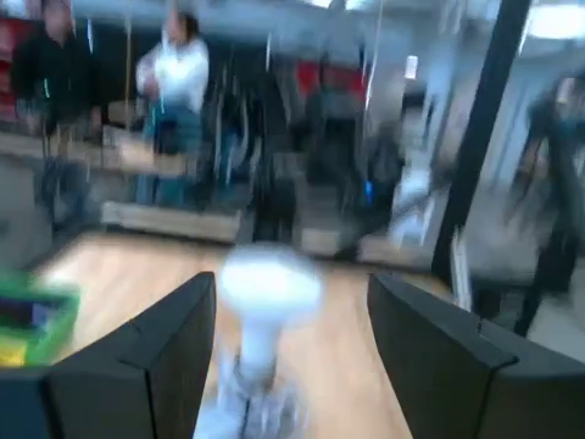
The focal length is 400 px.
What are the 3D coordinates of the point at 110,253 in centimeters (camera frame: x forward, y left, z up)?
(71.8, 34.5, -6.4)

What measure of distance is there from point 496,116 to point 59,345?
771 mm

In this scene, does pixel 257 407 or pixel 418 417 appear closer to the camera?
pixel 418 417

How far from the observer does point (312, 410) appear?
431 millimetres

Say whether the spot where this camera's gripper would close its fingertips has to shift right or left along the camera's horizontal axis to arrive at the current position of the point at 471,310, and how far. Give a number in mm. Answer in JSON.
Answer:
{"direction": "right", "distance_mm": 323}

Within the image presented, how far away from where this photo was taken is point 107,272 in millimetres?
643

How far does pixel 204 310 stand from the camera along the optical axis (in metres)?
0.088

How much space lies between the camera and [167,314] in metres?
0.076

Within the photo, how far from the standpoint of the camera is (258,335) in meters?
0.318

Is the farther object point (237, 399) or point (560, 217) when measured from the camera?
point (560, 217)

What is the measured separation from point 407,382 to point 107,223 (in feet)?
2.728

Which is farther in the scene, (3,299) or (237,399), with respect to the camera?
(3,299)

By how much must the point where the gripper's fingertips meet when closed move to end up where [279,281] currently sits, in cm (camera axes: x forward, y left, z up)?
(22.7, 1.2, -3.2)

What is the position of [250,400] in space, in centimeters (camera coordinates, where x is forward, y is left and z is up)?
(34.2, 3.7, -15.9)

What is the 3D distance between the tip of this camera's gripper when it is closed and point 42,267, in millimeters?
654

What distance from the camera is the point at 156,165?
1.879 m

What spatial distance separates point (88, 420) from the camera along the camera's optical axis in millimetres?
40

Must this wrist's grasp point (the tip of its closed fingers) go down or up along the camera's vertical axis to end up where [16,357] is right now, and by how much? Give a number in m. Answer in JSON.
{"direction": "down", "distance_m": 0.110}

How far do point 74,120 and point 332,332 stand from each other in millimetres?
2168

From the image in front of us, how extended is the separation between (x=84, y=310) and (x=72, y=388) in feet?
1.873

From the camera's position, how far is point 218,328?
546mm

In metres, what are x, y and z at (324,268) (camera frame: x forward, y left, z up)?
(0.815, -0.064, -0.101)

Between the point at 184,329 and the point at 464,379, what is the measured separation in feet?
0.164

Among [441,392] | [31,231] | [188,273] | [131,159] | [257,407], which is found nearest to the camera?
[441,392]

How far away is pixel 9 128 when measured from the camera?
1.896 m

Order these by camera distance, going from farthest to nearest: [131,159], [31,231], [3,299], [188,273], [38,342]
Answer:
[31,231]
[131,159]
[188,273]
[3,299]
[38,342]

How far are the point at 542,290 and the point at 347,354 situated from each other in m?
0.531
